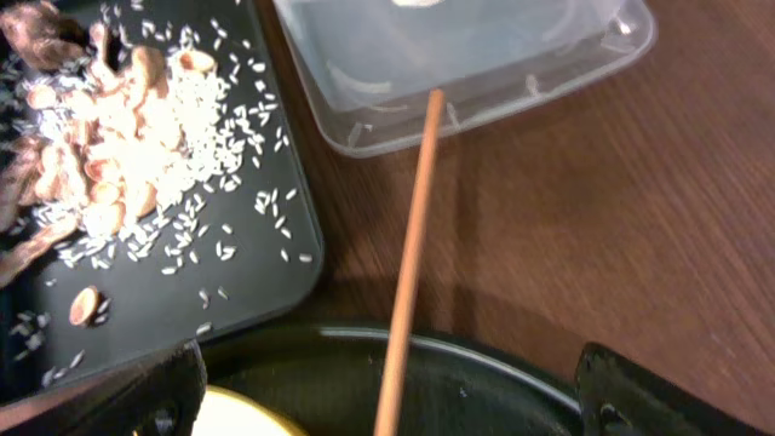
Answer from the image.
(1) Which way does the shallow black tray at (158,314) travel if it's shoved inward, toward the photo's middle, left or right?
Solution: right
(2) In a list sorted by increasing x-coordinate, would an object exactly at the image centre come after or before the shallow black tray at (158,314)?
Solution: after
